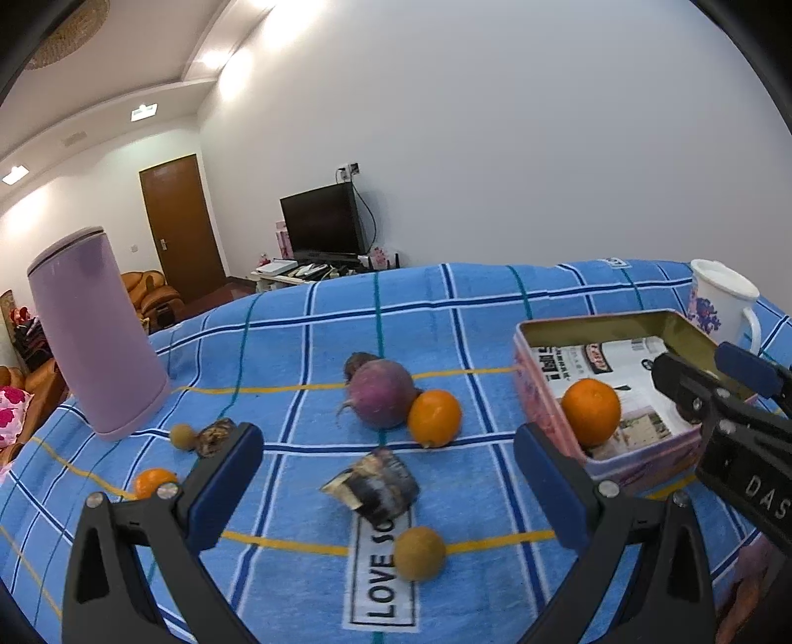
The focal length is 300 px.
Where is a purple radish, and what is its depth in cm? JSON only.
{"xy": [381, 399], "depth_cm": 20.4}
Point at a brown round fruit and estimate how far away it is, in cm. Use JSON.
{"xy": [420, 554], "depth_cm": 11.6}
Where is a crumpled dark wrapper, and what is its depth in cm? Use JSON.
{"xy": [376, 483], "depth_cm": 14.4}
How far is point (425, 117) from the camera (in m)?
1.16
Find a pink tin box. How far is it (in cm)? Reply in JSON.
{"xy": [545, 392], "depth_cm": 16.7}
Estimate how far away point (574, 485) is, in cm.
6.5
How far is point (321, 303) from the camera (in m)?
0.33
